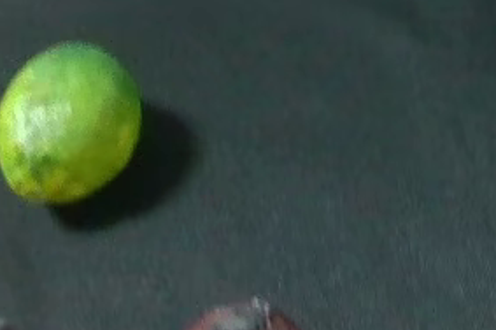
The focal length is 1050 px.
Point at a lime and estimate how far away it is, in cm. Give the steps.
Pixel: (70, 111)
Opposite edges: (1, 166), (132, 79)
Span in pixels = √((132 - 1)² + (166 - 79)²) = 157 px
True span ≈ 7.6 cm
Distance from the camera = focal length × true span / span in pixels = 1050 × 7.6 / 157 = 50.8 cm
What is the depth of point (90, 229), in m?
0.519
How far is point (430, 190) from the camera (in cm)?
51.6
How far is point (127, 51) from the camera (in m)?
0.608
